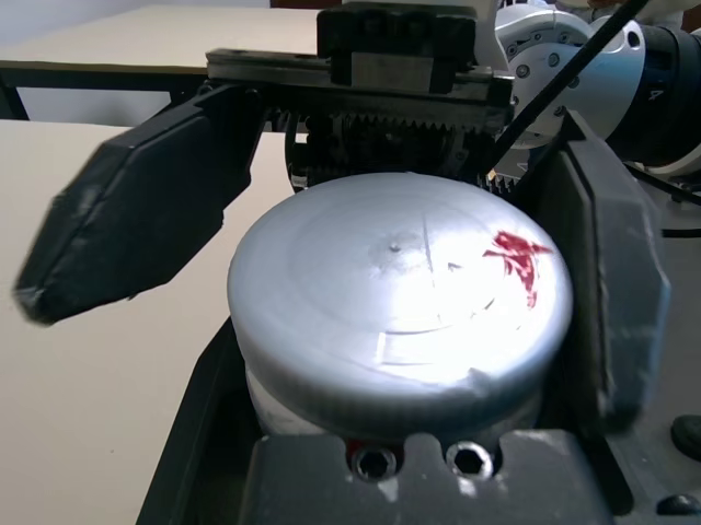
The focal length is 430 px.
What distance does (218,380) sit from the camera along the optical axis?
3.48 inches

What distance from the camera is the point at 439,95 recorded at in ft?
0.402

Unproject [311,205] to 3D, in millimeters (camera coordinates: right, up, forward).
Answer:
(-9, 13, 98)

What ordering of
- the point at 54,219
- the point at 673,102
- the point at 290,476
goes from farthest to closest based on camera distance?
the point at 673,102, the point at 54,219, the point at 290,476

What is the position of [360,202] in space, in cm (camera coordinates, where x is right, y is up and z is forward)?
(0.2, 1.4, 9.8)

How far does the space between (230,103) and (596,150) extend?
0.097 m

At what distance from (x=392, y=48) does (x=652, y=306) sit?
9.0cm

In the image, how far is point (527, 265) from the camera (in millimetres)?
83

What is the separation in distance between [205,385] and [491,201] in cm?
7.4

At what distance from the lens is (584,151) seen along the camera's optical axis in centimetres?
9.6

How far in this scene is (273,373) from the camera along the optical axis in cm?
7.3

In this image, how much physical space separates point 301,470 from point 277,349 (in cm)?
1.9

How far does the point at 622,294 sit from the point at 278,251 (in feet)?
0.205

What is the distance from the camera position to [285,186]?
1.766 ft

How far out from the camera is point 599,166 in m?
0.091

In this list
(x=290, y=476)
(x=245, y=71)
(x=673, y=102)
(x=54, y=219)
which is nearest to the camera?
(x=290, y=476)

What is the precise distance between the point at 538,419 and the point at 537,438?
16 mm

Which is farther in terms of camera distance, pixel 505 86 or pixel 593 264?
pixel 505 86

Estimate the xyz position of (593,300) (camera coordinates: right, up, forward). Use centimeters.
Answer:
(4.1, -0.6, 7.2)

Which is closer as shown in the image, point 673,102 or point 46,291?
point 46,291

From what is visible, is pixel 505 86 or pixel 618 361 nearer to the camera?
pixel 618 361

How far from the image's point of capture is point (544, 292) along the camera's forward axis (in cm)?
7.8

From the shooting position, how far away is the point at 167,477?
2.93 inches
